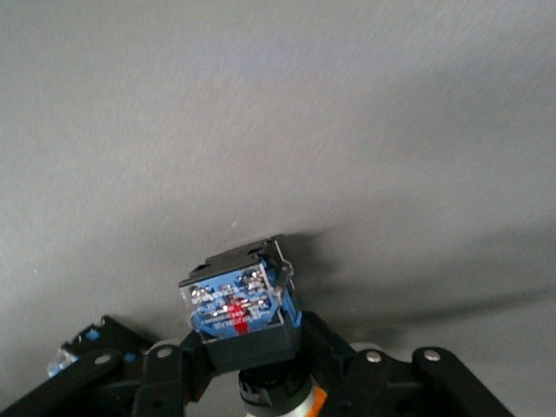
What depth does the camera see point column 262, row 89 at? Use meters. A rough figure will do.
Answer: 0.13 meters, roughly.
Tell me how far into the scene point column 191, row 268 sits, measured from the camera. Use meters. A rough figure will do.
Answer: Point column 191, row 268 sits about 0.16 meters away.
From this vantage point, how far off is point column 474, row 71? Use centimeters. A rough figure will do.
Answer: It's 11 centimeters away.
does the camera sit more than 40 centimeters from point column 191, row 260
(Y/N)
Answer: N
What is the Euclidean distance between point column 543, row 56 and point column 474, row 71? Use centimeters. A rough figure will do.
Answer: Close to 2 centimeters.
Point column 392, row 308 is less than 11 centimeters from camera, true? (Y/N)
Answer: N
